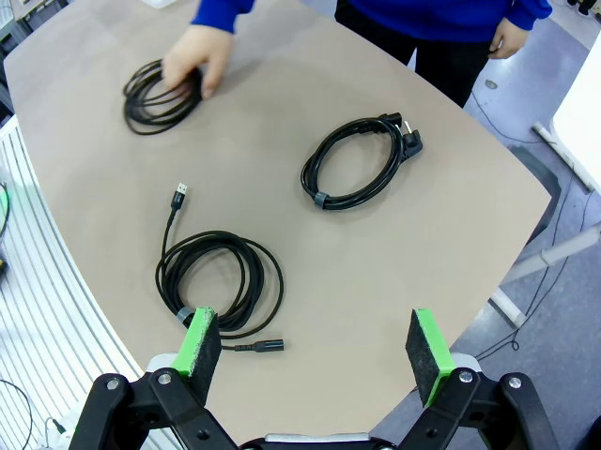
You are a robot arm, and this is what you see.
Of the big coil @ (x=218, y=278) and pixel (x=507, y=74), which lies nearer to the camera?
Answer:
the big coil @ (x=218, y=278)
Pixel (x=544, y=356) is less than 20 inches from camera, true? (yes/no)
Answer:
no
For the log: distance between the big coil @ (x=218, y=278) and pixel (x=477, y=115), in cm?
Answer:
166.0 centimetres
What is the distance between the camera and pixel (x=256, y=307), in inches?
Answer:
15.4 inches
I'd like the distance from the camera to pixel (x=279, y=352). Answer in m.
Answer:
0.373 metres
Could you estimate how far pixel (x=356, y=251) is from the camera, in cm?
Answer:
41.1 centimetres
